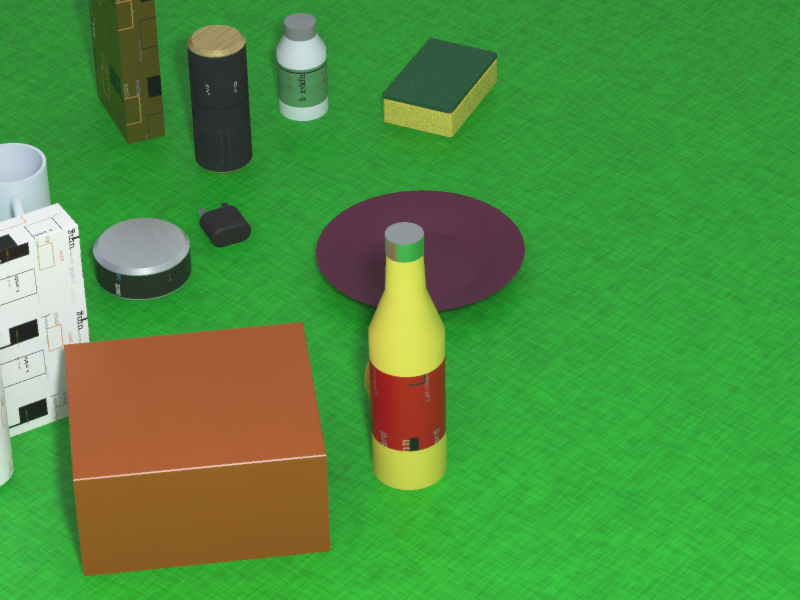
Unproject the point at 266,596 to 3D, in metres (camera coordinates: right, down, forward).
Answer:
(-0.103, 0.228, 2.298)

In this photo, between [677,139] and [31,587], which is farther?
[677,139]

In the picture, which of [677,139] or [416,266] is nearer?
[416,266]

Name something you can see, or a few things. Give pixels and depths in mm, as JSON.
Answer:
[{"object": "sponge", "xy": [440, 87], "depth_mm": 2818}, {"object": "plate", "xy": [454, 246], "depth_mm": 2660}]

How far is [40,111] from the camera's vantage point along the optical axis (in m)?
2.861

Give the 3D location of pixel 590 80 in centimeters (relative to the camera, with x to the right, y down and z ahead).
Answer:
(18.4, -21.2, 288.6)

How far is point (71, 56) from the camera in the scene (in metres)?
2.940

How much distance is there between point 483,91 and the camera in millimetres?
2856

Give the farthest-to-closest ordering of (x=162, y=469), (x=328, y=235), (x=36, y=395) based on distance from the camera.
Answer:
(x=328, y=235) > (x=36, y=395) > (x=162, y=469)

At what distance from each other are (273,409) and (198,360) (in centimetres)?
8.9

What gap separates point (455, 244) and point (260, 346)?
327 mm

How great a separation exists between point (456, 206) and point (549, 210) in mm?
87

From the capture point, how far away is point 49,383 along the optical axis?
2452mm

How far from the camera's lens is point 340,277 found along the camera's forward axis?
2.607m

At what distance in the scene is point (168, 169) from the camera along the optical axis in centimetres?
277.6

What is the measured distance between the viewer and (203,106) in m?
2.724

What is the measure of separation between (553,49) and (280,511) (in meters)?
0.786

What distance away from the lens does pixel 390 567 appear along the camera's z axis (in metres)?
2.322
